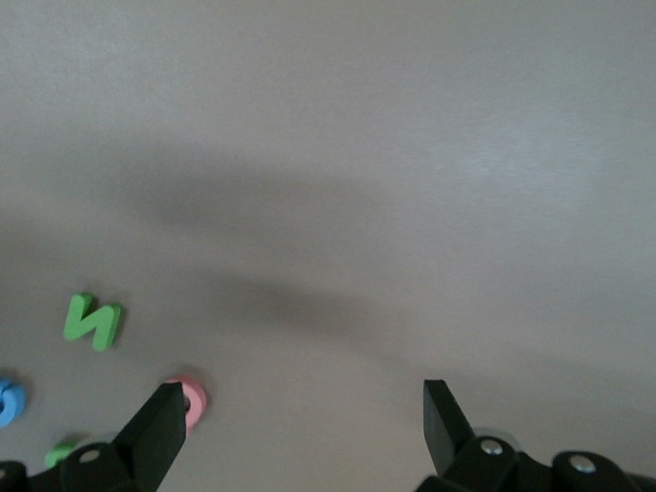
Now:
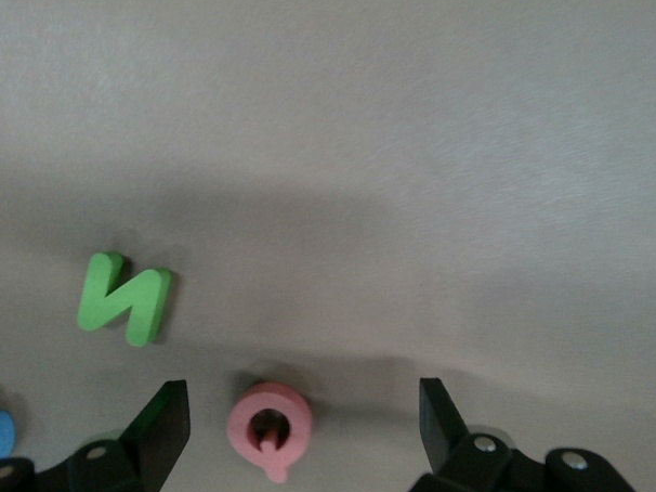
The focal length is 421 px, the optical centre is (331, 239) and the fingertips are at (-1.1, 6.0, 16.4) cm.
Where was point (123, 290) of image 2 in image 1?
[91, 317]
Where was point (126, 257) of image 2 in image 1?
[94, 296]
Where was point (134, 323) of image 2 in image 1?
[97, 337]
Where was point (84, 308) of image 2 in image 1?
[68, 326]
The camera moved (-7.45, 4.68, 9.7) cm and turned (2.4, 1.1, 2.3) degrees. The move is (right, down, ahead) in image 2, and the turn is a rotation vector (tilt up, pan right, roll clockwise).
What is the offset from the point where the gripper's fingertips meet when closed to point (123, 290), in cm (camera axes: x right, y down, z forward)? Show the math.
In image 1: (91, 317)
Lens distortion: small
With the camera's turn undone = (91, 317) rotated by (-2.4, -1.1, -2.3) degrees = (82, 346)
Disparity in y = 346 - 290 = 56 px
Pixels from centre = 346 - 239 = 107 px
Depth = (focal length * move down - pixels from centre * move ahead) / disparity = (421 * 4.68 - 107 * 9.7) / 56 = (1970.28 - 1037.9) / 56 = 932.38 / 56 = 16.6 cm
Right of the camera = (x - centre x) * depth / focal length = (123 - 331) * 16.6 / 421 = -8.2 cm
Down from the camera = (y - centre y) * depth / focal length = (290 - 239) * 16.6 / 421 = 2.0 cm
From the fingertips = (right, down, depth) - fingertips = (-8.2, 2.0, 16.6) - (-1.1, 6.0, 16.4) = (-7.1, -4.0, 0.2) cm
Is that point where the fingertips would close? no
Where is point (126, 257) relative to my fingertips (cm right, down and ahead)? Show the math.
In image 1: (94, 296)
Lens distortion: small
With the camera's turn undone = (94, 296) rotated by (-2.4, -1.1, -2.3) degrees = (84, 325)
Disparity in y = 325 - 257 = 68 px
Pixels from centre = 325 - 239 = 86 px
Depth = (focal length * move down - pixels from centre * move ahead) / disparity = (421 * 4.68 - 86 * 9.7) / 68 = (1970.28 - 834.2) / 68 = 1136.08 / 68 = 16.7 cm
Right of the camera = (x - centre x) * depth / focal length = (126 - 331) * 16.7 / 421 = -8.1 cm
Down from the camera = (y - centre y) * depth / focal length = (257 - 239) * 16.7 / 421 = 0.7 cm
From the fingertips = (right, down, depth) - fingertips = (-8.1, 0.7, 16.7) - (-1.1, 6.0, 16.4) = (-7.0, -5.3, 0.3) cm
Is that point where the fingertips would close? no
